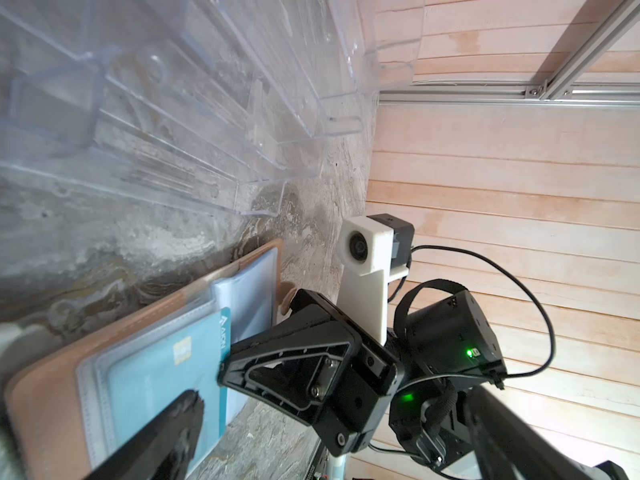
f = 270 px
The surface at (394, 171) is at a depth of 27.4in.
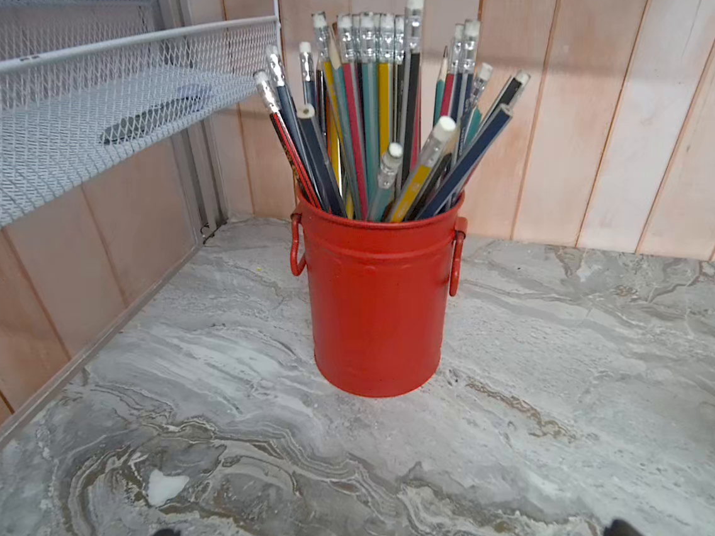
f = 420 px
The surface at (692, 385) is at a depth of 10.3in.
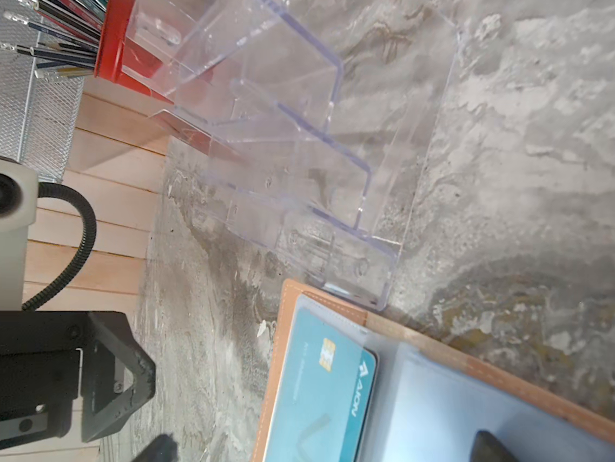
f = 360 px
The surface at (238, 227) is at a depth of 11.5in.
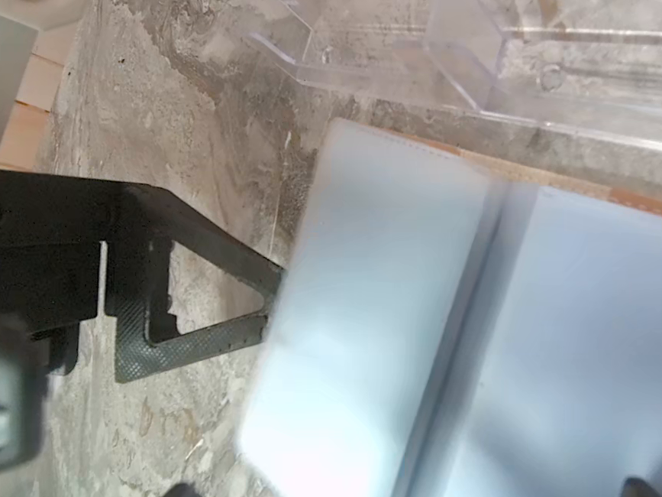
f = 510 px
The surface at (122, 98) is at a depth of 15.3in.
